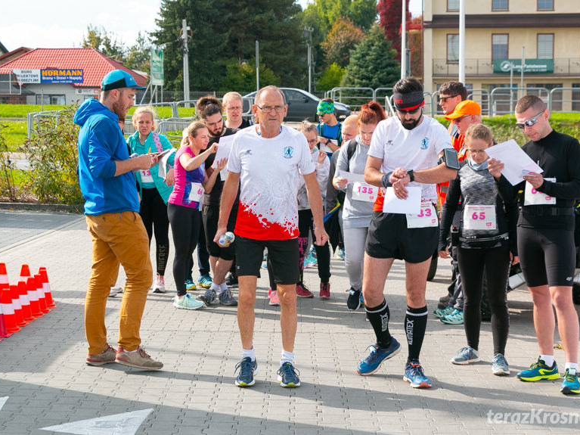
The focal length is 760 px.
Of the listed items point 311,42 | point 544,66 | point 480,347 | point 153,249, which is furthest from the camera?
point 311,42

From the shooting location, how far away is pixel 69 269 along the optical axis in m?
10.3

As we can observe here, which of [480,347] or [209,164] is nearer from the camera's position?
[480,347]

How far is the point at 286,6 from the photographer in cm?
6725

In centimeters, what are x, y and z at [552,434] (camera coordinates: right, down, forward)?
(157, 130, 455)

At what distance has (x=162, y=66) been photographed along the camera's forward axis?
101 ft

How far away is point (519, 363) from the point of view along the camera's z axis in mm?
6090

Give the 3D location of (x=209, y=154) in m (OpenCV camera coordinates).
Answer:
(-0.82, -0.64, 7.83)

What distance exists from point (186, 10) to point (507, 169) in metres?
57.0

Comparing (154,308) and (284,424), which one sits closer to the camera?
(284,424)

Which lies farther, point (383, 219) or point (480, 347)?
point (480, 347)

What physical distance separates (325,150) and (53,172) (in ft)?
29.3

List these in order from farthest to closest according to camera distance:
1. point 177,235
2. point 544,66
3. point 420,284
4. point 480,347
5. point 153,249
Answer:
point 544,66
point 153,249
point 177,235
point 480,347
point 420,284

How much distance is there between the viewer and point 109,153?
5714 mm

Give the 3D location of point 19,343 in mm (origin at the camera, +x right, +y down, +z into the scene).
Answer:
(-2336, 1090, 6579)

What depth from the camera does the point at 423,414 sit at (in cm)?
492

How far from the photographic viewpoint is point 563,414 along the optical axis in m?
4.88

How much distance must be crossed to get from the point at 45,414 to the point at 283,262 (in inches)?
75.0

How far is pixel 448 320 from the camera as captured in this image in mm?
7434

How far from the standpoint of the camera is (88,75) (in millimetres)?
75540

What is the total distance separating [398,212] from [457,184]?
963mm

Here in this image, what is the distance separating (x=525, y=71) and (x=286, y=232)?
179 ft

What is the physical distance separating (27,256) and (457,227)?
7.32 meters
